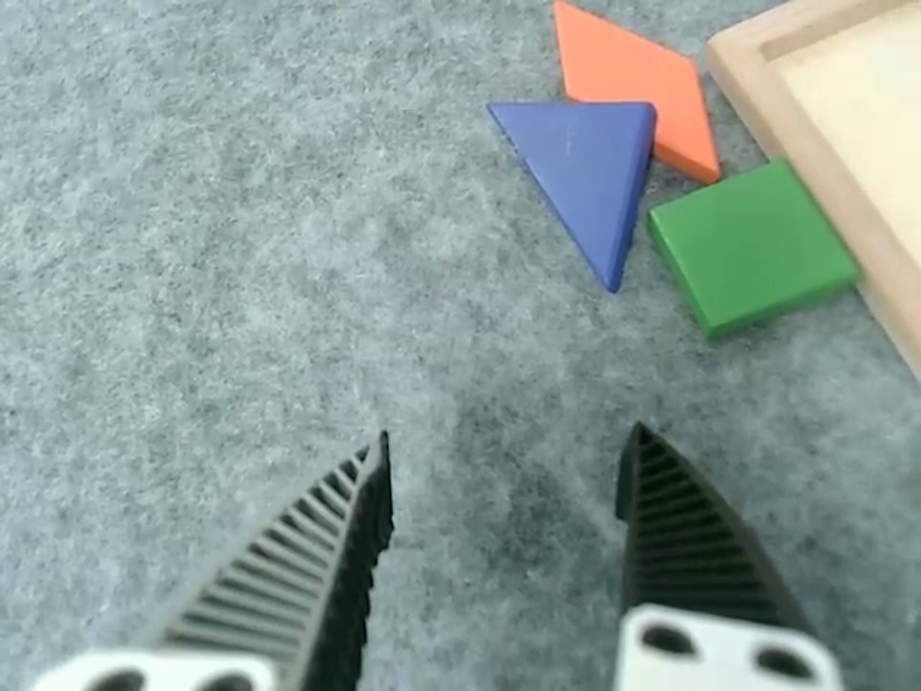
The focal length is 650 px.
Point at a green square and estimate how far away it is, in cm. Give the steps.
Pixel: (751, 249)
Endpoints: (677, 277), (825, 218)
Apparent span = sqrt((825 - 677)^2 + (277 - 218)^2) = 159 px
Physical span: about 3.7 cm
Depth = focal length * physical span / apparent span = 650 * 3.7 / 159 = 15.1 cm
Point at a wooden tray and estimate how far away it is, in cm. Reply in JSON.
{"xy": [763, 87], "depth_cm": 17.1}
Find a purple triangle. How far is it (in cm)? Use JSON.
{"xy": [583, 164], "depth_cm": 17.0}
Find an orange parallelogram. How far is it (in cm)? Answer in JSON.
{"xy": [633, 79], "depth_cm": 17.8}
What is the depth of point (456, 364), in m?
0.171
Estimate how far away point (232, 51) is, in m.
0.223
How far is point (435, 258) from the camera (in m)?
0.182
